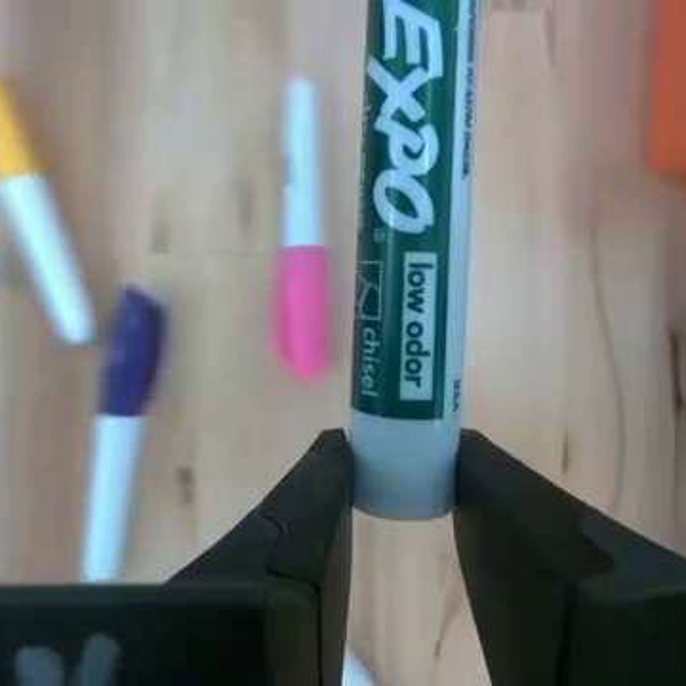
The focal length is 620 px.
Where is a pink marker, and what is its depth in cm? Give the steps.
Location: (303, 275)
Edges: (302, 79), (302, 378)
Span in the image = 378 - 79 = 299 px
Real span ≈ 8.8 cm
Distance = focal length · real span / span in the image = 620 · 8.8 / 299 = 18.2 cm
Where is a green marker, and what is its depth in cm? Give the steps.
Location: (408, 332)
Edges: (358, 255), (465, 260)
Span in the image = √((465 - 358)² + (260 - 255)²) = 107 px
Real span ≈ 1.6 cm
Distance = focal length · real span / span in the image = 620 · 1.6 / 107 = 9.3 cm
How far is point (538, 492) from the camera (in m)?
0.079
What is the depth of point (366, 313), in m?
0.094
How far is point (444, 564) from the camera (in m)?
0.191
